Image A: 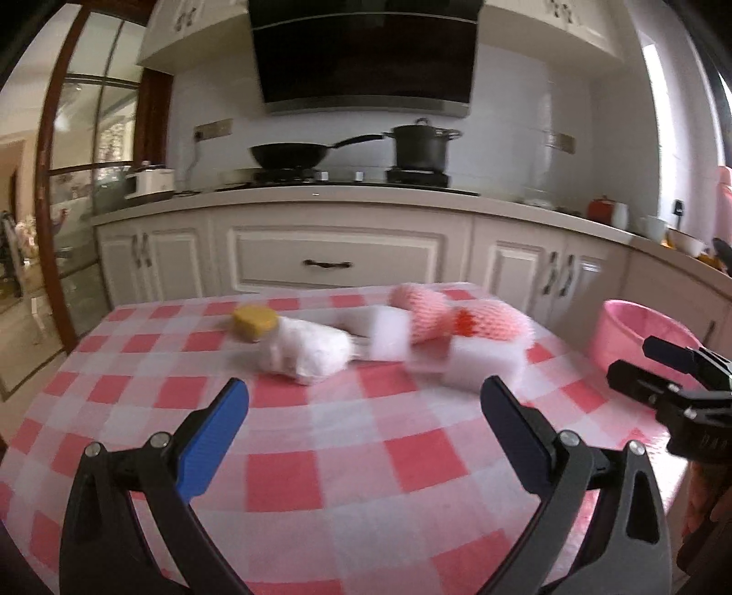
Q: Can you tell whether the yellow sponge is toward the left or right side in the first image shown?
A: left
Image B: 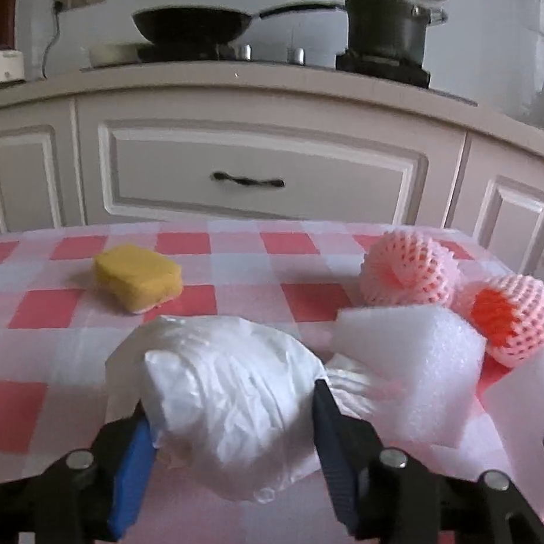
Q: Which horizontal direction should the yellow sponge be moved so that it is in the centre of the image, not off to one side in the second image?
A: right
